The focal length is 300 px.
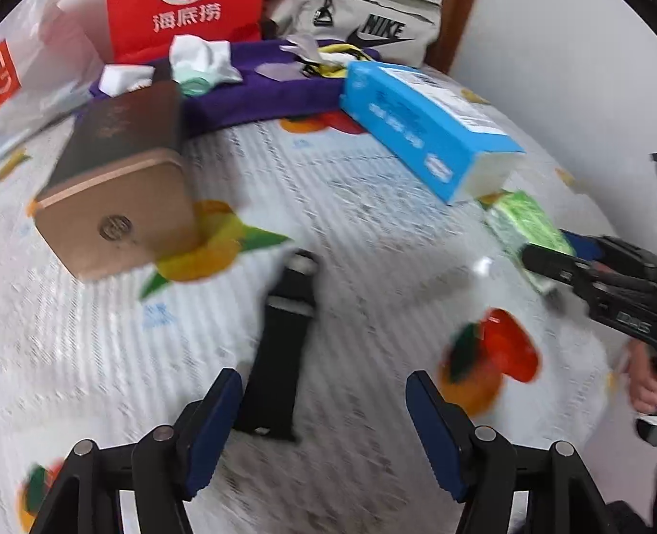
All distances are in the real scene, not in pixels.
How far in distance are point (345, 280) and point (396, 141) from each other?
14.2cm

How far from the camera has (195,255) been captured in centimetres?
15.0

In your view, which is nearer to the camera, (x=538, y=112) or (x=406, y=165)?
(x=406, y=165)

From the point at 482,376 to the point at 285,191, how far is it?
0.16 metres

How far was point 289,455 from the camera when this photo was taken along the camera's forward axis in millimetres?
100

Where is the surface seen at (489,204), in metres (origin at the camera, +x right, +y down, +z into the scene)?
(0.139, -0.058, 0.226)

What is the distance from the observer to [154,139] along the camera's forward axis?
11.0 cm

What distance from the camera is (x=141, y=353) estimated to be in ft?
0.37

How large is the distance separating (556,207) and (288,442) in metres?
0.36

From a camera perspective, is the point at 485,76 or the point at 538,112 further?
the point at 485,76

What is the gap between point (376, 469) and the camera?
0.329ft

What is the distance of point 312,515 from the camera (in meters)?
0.09

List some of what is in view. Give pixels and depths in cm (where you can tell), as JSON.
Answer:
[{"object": "Nike pouch", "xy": [363, 22]}, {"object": "white Miniso bag", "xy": [8, 80]}, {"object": "green pack", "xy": [528, 233], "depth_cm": 17.1}, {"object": "red bag", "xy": [185, 8]}, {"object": "purple cloth", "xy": [252, 94], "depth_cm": 21.2}, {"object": "blue pack", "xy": [425, 128], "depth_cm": 19.3}]

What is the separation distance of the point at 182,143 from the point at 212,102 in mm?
103

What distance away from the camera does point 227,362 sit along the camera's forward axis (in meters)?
0.12

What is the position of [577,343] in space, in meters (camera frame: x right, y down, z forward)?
(0.191, 0.052, 0.160)

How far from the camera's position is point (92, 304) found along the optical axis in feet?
0.40

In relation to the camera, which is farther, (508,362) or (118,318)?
(508,362)
